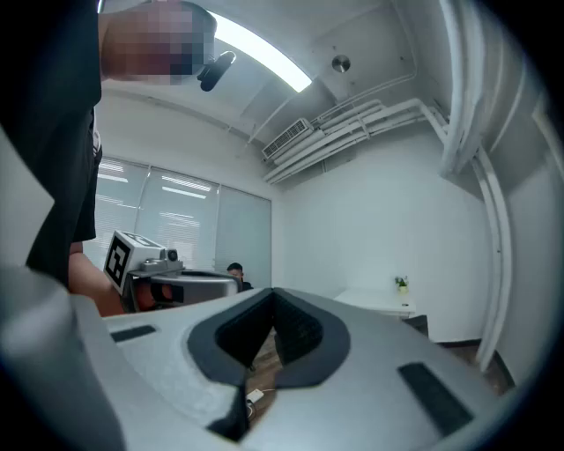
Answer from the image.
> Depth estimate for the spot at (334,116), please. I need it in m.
1.6
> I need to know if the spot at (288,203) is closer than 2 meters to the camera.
Nope.
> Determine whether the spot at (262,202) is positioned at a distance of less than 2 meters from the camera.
Nope.
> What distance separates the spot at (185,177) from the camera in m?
1.7
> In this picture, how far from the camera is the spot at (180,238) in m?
1.6
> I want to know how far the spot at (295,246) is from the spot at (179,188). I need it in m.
2.2
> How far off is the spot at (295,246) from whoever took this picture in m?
2.6
